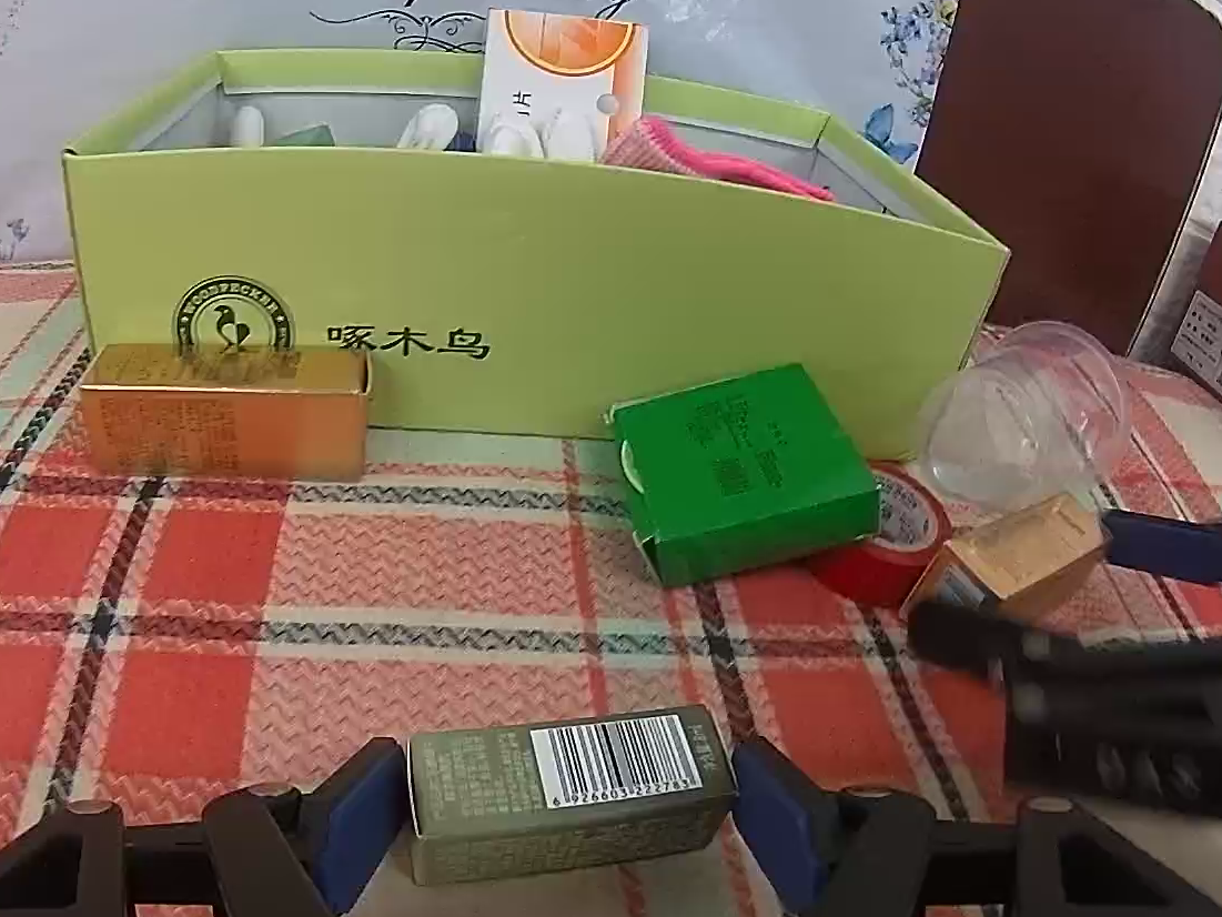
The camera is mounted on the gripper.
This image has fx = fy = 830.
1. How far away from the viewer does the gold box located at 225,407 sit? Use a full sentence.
In this image, the depth of the gold box located at 225,407 is roughly 8.0 inches.
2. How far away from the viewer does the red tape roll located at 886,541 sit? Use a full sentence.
In this image, the depth of the red tape roll located at 886,541 is roughly 8.7 inches.
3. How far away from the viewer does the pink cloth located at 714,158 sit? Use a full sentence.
In this image, the depth of the pink cloth located at 714,158 is roughly 7.8 inches.
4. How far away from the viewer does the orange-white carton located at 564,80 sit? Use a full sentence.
In this image, the depth of the orange-white carton located at 564,80 is roughly 11.4 inches.
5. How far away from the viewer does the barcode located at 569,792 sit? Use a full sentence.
In this image, the depth of the barcode located at 569,792 is roughly 5.3 inches.
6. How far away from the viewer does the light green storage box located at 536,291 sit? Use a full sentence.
In this image, the depth of the light green storage box located at 536,291 is roughly 8.5 inches.
